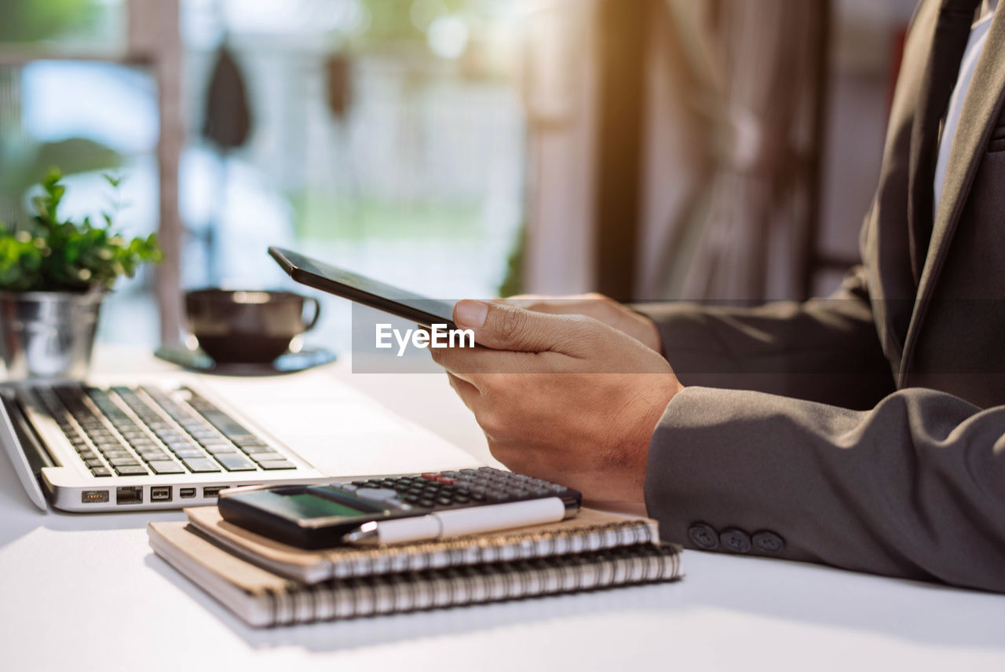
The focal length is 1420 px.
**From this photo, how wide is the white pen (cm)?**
I'd say 1.0 centimeters.

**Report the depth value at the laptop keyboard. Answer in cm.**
Roughly 78.7 centimeters.

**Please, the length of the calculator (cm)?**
Probably 15.1 centimeters.

